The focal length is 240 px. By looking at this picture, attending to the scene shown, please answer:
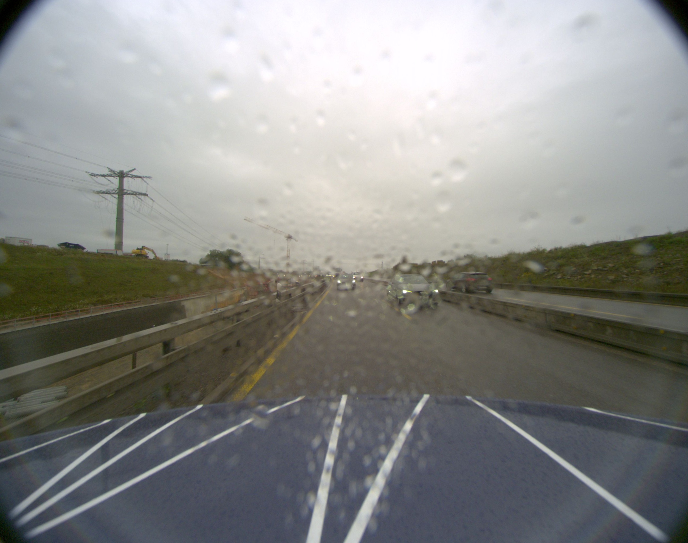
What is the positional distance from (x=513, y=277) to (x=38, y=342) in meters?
59.5

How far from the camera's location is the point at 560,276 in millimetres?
22663

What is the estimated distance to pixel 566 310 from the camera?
31.4 feet

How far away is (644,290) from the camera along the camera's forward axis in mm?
14900

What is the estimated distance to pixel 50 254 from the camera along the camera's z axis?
4831 centimetres

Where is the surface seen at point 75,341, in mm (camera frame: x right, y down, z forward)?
(-38817, 9742, 34747)

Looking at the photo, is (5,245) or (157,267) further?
(157,267)

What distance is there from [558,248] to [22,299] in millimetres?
70764

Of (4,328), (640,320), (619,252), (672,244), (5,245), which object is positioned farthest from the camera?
(5,245)

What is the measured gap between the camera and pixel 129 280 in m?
53.7

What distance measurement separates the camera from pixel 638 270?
17.3 m

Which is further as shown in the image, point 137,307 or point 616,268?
point 137,307

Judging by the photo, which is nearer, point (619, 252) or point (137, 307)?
point (619, 252)

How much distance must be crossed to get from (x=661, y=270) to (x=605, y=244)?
25.7ft

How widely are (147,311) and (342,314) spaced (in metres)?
54.9

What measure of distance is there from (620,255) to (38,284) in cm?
7227

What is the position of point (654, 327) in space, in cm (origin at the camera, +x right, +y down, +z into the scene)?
(837, 145, 654)

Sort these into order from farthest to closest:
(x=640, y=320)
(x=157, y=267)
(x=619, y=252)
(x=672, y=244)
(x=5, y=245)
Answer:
(x=157, y=267)
(x=5, y=245)
(x=619, y=252)
(x=672, y=244)
(x=640, y=320)

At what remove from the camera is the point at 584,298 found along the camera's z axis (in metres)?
12.8

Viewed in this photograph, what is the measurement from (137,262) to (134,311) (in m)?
26.1

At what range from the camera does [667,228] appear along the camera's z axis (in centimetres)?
1940

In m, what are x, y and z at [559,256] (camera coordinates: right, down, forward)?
(23.10, -1.93, 26.10)

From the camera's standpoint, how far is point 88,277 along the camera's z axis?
46533 mm
